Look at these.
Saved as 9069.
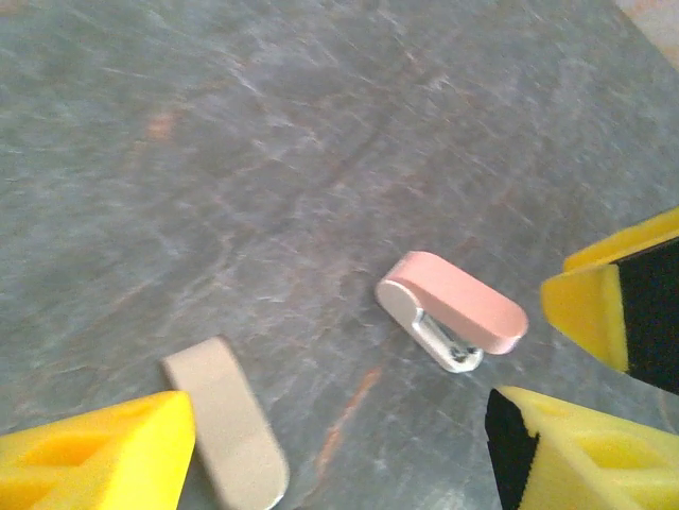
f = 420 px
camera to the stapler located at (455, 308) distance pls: 18.8 cm
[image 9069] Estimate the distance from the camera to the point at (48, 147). 19.4 cm
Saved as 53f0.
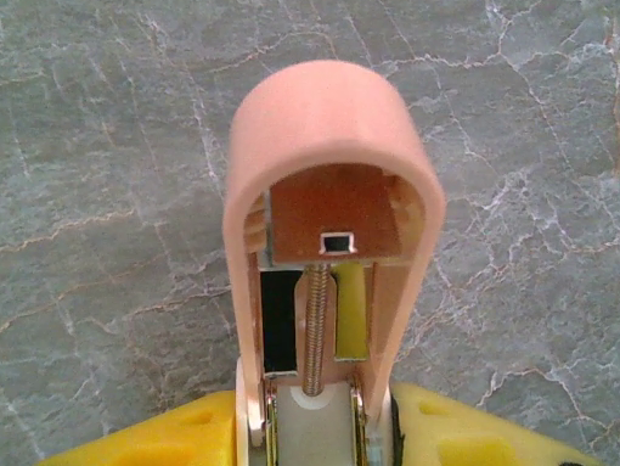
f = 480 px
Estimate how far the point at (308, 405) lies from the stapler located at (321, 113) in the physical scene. 5.5 cm
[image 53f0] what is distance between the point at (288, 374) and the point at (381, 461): 2.3 cm
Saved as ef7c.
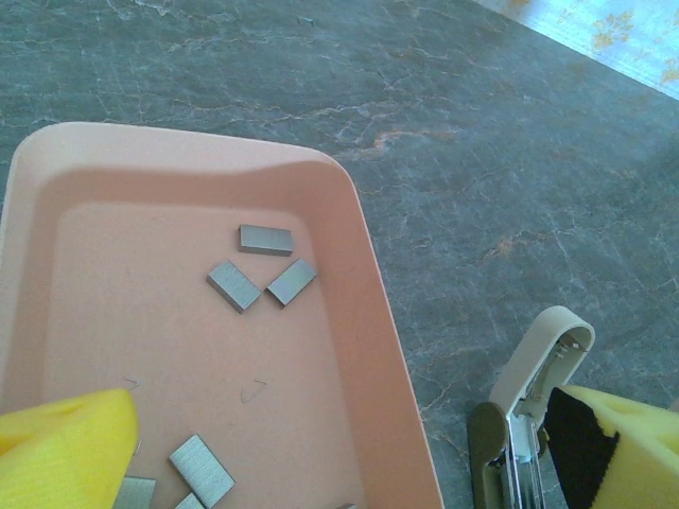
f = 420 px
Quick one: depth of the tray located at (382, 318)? 17.1 cm
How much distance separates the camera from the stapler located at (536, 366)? 18.4 cm
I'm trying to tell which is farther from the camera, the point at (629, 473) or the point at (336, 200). the point at (336, 200)
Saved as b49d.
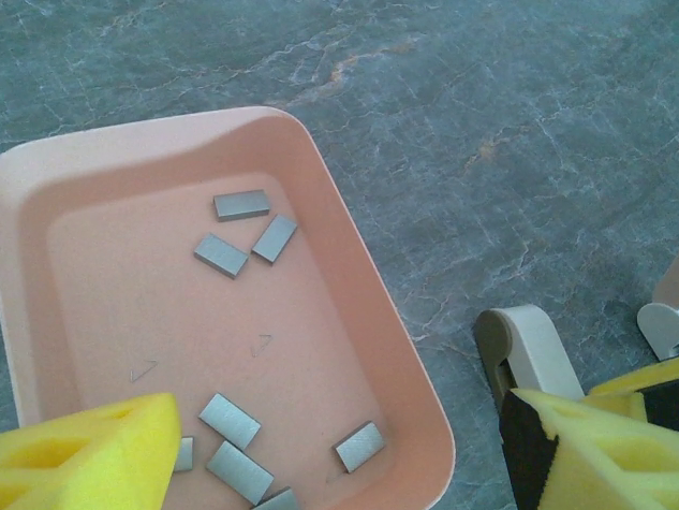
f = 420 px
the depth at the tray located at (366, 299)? 18.6 cm
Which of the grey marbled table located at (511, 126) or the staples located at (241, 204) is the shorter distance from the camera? the staples
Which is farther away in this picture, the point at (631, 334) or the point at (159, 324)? the point at (631, 334)
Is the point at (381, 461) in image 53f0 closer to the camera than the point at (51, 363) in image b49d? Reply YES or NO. YES
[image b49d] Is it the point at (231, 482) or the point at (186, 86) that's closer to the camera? the point at (231, 482)
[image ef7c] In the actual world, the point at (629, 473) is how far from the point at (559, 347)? 13.0 cm
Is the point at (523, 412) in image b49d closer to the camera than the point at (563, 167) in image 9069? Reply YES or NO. YES
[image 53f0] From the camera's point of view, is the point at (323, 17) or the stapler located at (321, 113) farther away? the point at (323, 17)
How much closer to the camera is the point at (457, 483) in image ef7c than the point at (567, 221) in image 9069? 10.5 cm
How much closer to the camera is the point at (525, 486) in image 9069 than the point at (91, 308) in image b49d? 10.6 cm
